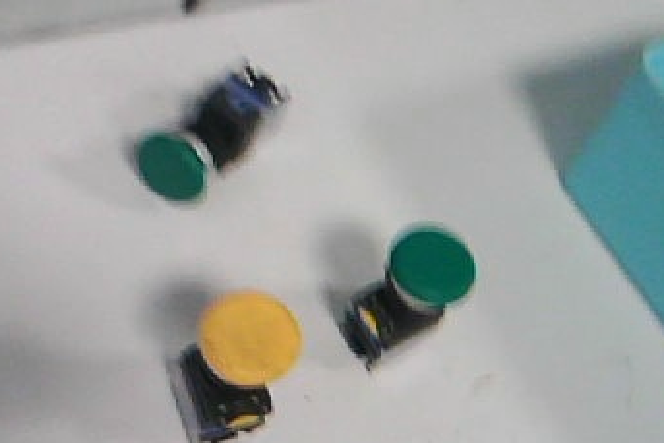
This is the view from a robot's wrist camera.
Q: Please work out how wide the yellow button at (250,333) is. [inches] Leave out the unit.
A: 1.4
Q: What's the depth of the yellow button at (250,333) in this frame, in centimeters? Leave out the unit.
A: 34.1
